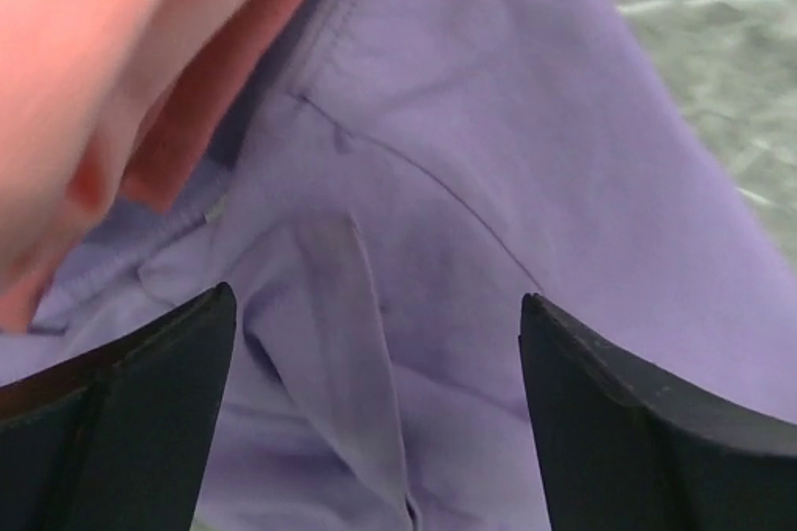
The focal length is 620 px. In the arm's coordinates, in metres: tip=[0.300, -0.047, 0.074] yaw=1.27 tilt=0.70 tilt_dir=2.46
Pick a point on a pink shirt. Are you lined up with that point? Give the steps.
Pink shirt: at (28, 10)
Where the gripper would land if lowered straight down: (339, 255)
Error right in the image ≈ -0.054 m
Error up in the image ≈ 0.060 m
Image right, in the arm's axes = (cos(yaw), sin(yaw)) = (cos(1.27), sin(1.27)) = (0.296, 0.955)
Image up, in the arm's axes = (-sin(yaw), cos(yaw)) = (-0.955, 0.296)
Move = error right × image right + error up × image up = -0.054 × (0.296, 0.955) + 0.060 × (-0.955, 0.296) = (-0.073, -0.034) m
Target = tip + move = (0.300, -0.047) + (-0.073, -0.034) = (0.227, -0.081) m
Distance to move = √((-0.073)² + (-0.034)²) = 0.081 m
Lined up (within 0.02 m)? 0.081 ≥ 0.02, so no
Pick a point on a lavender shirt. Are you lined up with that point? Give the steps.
Lavender shirt: at (528, 135)
Where the gripper would land if lowered straight down: (339, 255)
Error right in the image ≈ 0.071 m
Error up in the image ≈ 0.035 m
Image right, in the arm's axes = (cos(yaw), sin(yaw)) = (cos(1.27), sin(1.27)) = (0.296, 0.955)
Image up, in the arm's axes = (-sin(yaw), cos(yaw)) = (-0.955, 0.296)
Move = error right × image right + error up × image up = 0.071 × (0.296, 0.955) + 0.035 × (-0.955, 0.296) = (-0.012, 0.078) m
Target = tip + move = (0.300, -0.047) + (-0.012, 0.078) = (0.288, 0.031) m
Distance to move = √((-0.012)² + 0.078²) = 0.079 m
Lined up (within 0.02 m)? 0.079 ≥ 0.02, so no
